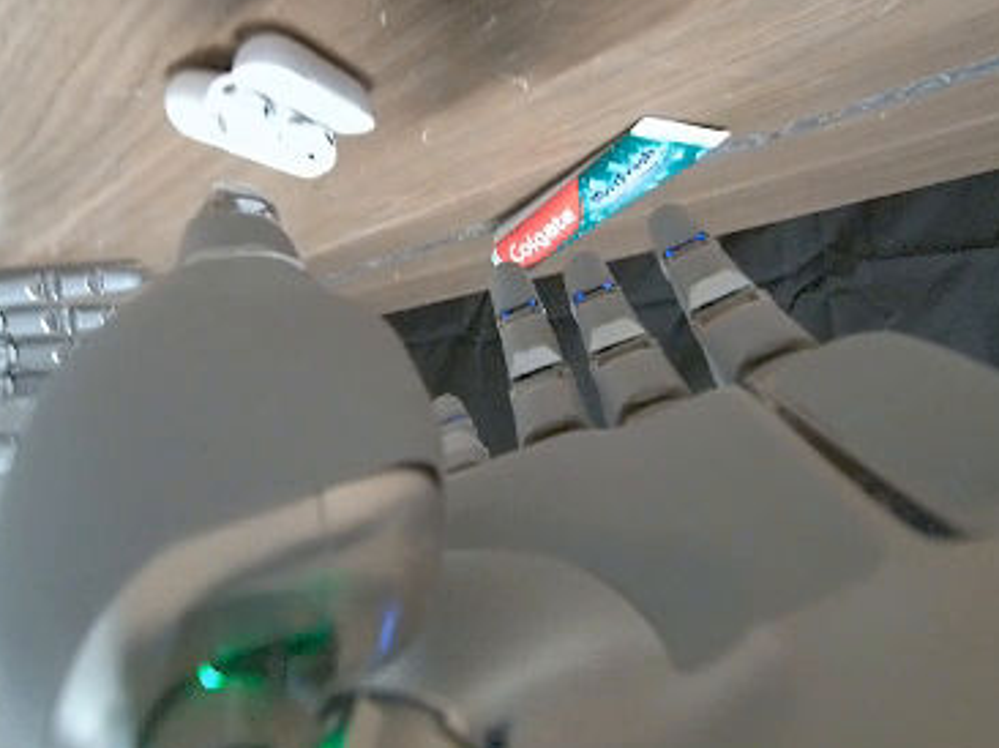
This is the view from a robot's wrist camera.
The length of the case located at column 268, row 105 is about 0.07 m.
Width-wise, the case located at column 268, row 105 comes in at 0.05 m.
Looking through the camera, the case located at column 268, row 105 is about 0.20 m away.
